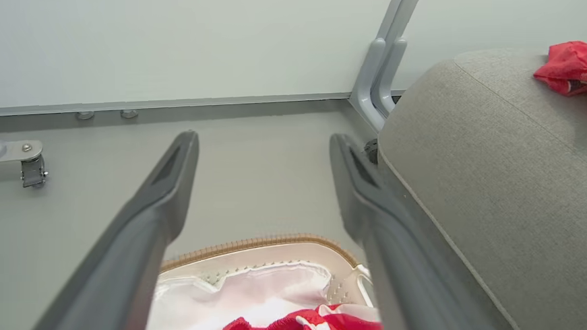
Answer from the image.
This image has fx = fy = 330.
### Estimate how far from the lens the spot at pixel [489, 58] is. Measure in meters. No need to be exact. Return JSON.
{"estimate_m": 0.54}

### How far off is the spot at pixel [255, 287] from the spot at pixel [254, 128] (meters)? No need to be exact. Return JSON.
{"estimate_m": 0.42}

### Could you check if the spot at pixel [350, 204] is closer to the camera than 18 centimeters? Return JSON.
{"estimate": true}

